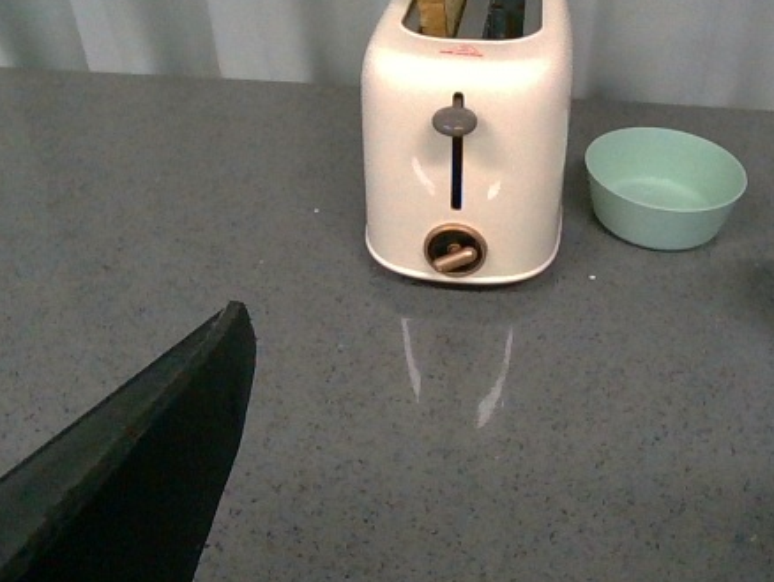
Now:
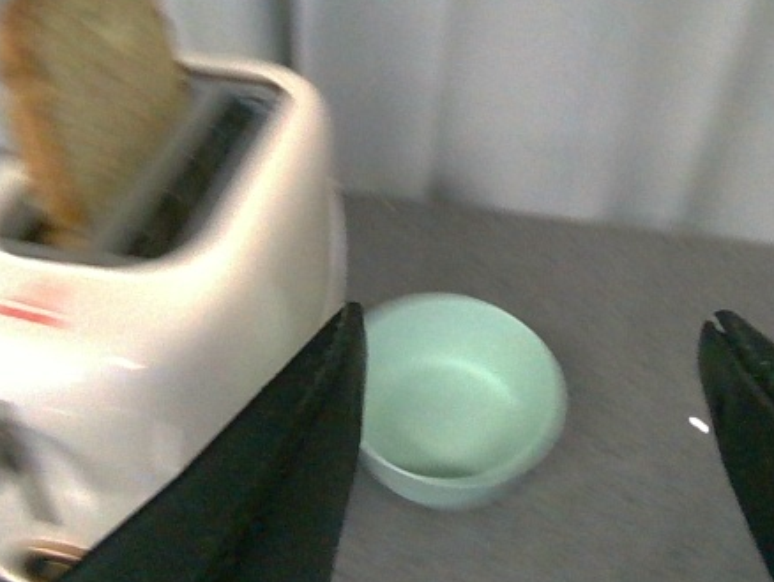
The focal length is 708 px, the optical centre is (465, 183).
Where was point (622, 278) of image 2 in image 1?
[758, 138]
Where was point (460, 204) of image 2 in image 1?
[618, 101]
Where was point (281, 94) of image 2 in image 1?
out of view
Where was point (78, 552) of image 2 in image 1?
[471, 227]
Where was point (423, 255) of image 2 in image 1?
[602, 129]
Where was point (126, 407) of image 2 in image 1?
[526, 99]
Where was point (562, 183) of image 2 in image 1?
[701, 73]
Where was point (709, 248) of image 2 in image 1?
out of view
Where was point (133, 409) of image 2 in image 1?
[529, 101]
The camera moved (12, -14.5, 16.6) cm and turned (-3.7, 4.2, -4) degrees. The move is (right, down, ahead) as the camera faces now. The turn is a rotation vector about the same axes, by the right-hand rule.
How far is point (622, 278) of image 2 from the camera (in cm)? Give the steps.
Same point in image 1: (758, 138)
Lens distortion: small
Corrected for the turn = (758, 138) rotated by (3.7, -4.2, 4) degrees = (704, 112)
Shift in y = 112 − 278 = -166 px
Pixels from centre = 112 − 183 = -71 px
Depth = (focal length × move down − pixels from centre × move ahead) / shift = (708 × (-14.5) − (-71) × 16.6) / (-166) = (-10266 − (-1178.6)) / (-166) = -9087.4 / (-166) = 54.7 cm
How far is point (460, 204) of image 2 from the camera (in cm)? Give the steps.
Same point in image 1: (618, 101)
Lens distortion: small
Corrected for the turn = (618, 101) rotated by (3.7, -4.2, 4) degrees = (572, 65)
Shift in y = 65 − 204 = -139 px
Pixels from centre = 65 − 183 = -118 px
Depth = (focal length × move down − pixels from centre × move ahead) / shift = (708 × (-14.5) − (-118) × 16.6) / (-139) = (-10266 − (-1958.8)) / (-139) = -8307.2 / (-139) = 59.8 cm
